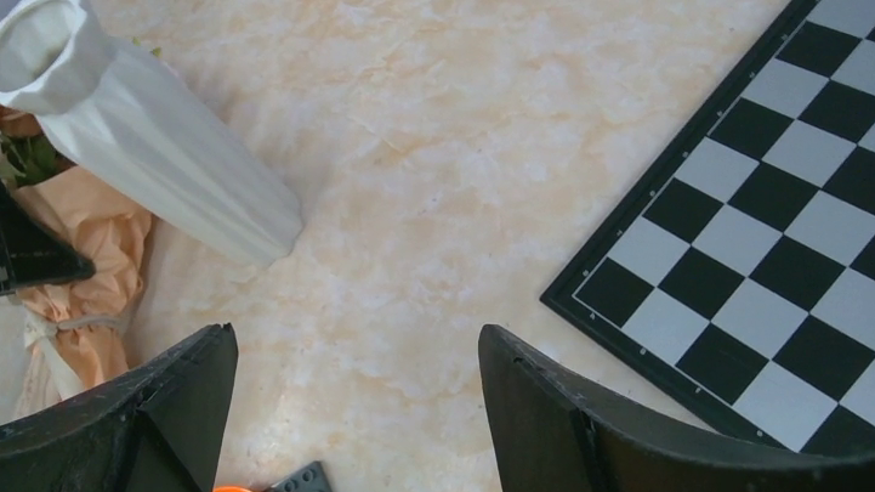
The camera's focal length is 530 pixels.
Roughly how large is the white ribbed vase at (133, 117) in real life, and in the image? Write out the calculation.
Real span ≈ 24.0 cm
Opposite edges: (0, 22), (296, 234)
Span in the image = √((296 − 0)² + (234 − 22)²) = 364 px
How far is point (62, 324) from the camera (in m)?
0.41
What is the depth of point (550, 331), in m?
0.36
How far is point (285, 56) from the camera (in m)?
0.54
